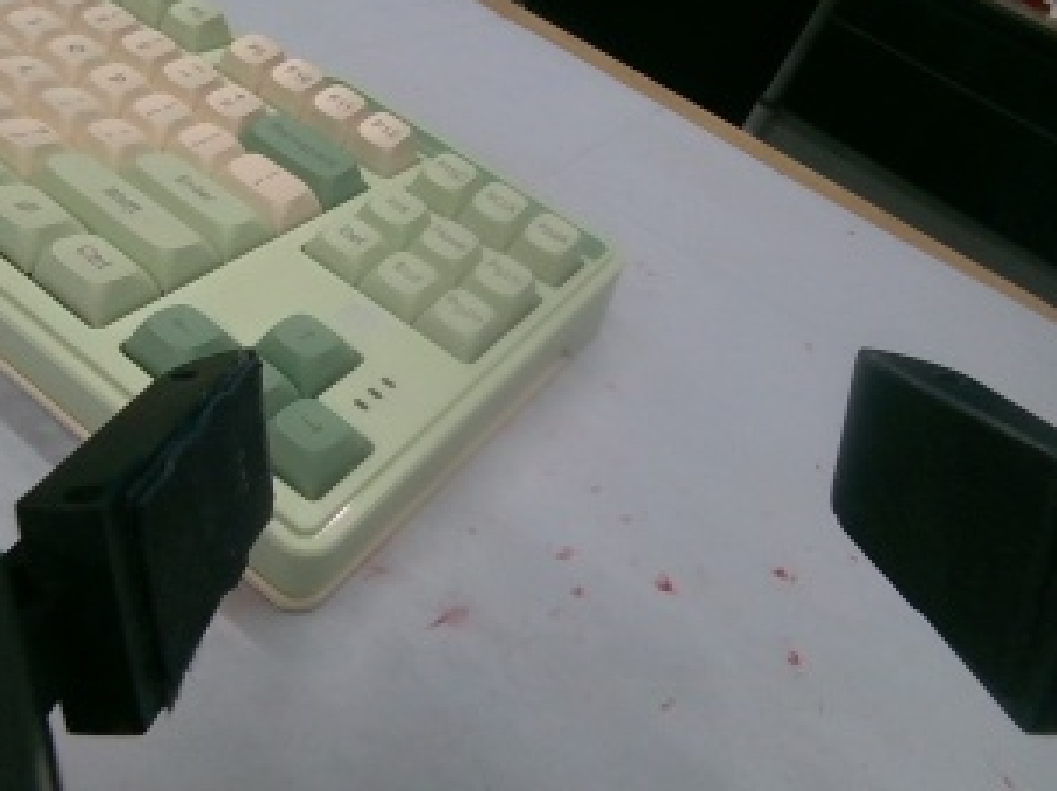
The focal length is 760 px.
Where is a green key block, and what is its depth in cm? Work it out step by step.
Position in the image: (316, 442)
Edge pixels: (279, 413), (340, 475)
Span in pixels = √((340 - 279)² + (475 - 413)²) = 87 px
Physical span ≈ 1.8 cm
Depth = focal length · physical span / span in pixels = 760 · 1.8 / 87 = 15.7 cm
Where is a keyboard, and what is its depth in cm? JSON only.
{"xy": [141, 194], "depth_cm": 19.4}
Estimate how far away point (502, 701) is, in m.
0.160
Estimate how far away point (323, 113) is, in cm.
24.0
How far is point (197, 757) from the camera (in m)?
0.134
